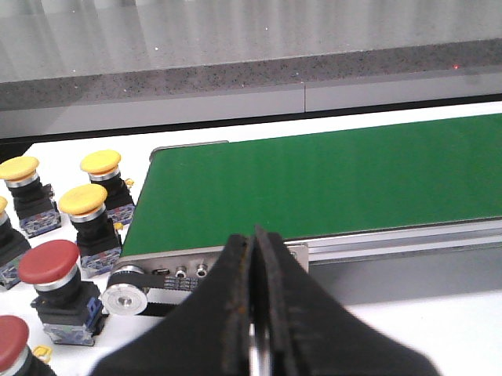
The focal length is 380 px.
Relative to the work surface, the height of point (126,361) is 204 mm.
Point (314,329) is 198 mm above the work surface.
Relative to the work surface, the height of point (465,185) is 73 mm.
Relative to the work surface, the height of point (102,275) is 0 mm.
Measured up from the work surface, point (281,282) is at 191 mm.
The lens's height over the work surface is 256 mm.
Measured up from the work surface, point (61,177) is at 0 mm.
